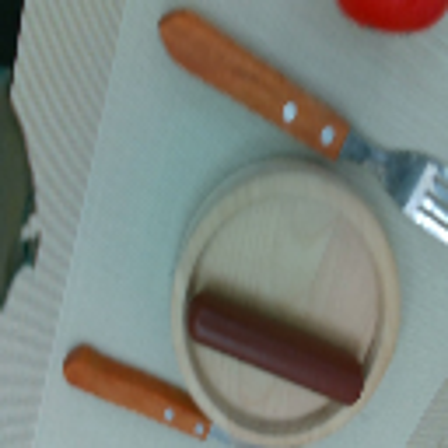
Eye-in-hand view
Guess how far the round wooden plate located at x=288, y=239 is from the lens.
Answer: 24.6cm.
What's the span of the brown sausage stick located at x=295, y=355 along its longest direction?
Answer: 11.0cm.
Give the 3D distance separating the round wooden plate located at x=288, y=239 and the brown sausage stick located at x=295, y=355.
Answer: 5.4cm.
